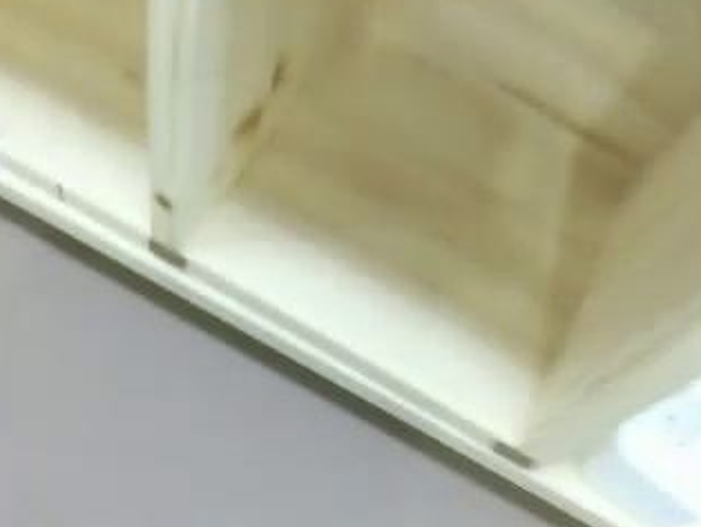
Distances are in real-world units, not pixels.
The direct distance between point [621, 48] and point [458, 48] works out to 3.6 inches.
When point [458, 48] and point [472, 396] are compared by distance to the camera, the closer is point [472, 396].
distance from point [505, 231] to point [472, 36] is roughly 4.2 inches
